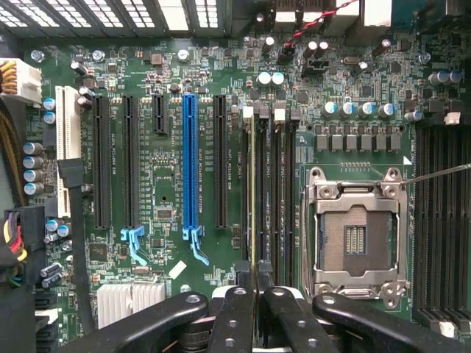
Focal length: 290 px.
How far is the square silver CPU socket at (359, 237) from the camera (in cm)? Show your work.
True span ≈ 7.3 cm
Edge pixels: (307, 237), (406, 238)
Span in the image = √((406 − 307)² + (238 − 237)²) = 99 px
Distance from the camera = focal length × true span / span in the image = 290 × 7.3 / 99 = 21.4 cm
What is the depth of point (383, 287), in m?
0.208
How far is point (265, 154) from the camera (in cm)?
20.7
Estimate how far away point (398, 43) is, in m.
0.208
